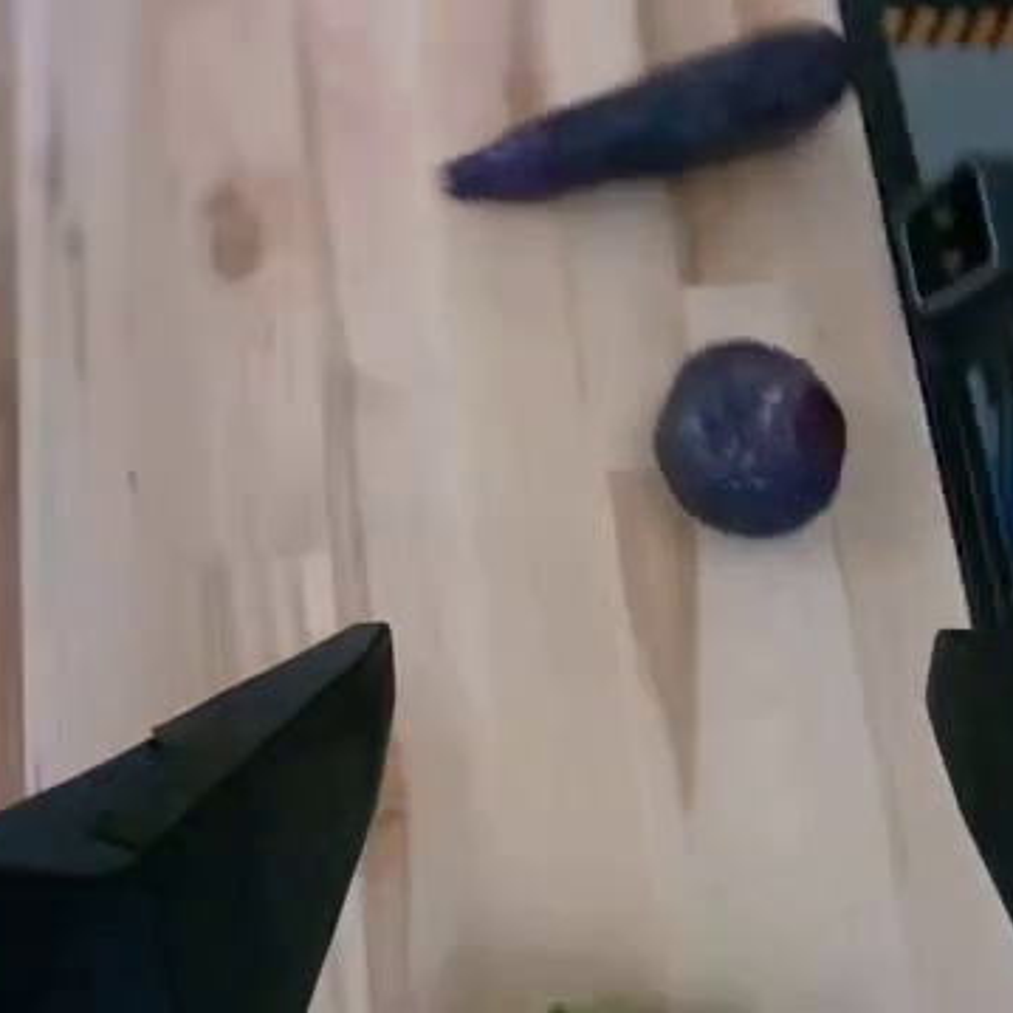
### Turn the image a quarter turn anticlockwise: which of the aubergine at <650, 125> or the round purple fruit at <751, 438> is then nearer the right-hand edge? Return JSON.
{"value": "the round purple fruit"}

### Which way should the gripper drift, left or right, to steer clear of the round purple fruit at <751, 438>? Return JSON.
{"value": "left"}

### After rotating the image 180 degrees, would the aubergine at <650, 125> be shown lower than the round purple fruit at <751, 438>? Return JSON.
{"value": "yes"}

